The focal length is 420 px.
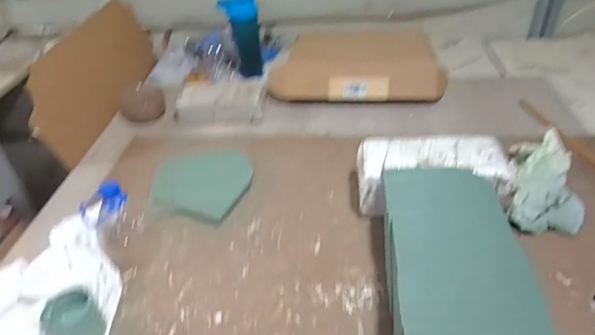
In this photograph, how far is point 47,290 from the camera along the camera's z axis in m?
0.636

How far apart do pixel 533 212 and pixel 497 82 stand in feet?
1.818

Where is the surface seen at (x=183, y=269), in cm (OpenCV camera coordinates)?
(-18.4, 16.4, 68.6)

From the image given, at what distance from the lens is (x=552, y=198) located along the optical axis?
28.38 inches

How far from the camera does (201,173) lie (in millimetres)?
812

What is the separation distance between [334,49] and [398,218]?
0.697 m

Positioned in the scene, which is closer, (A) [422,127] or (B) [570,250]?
(B) [570,250]

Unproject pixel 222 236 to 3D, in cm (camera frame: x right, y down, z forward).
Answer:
(-13.0, 12.0, 73.2)

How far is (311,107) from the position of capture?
1.071m

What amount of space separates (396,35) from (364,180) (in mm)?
687

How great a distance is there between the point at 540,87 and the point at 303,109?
643mm

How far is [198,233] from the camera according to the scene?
28.88 inches

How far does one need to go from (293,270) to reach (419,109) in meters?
0.566

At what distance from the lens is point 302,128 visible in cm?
100.9

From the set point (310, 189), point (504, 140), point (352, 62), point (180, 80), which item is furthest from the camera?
point (180, 80)

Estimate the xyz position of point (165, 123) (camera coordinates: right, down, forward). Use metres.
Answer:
(-0.328, -0.109, 1.057)

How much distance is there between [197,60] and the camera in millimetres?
1325

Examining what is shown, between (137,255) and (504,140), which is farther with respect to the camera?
(504,140)

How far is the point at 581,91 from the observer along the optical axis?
1063mm

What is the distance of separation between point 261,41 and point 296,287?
95.2 cm

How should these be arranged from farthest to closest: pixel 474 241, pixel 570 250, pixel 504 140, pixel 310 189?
pixel 504 140
pixel 310 189
pixel 570 250
pixel 474 241

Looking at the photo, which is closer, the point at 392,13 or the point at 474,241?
the point at 474,241

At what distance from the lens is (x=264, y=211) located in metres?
0.777
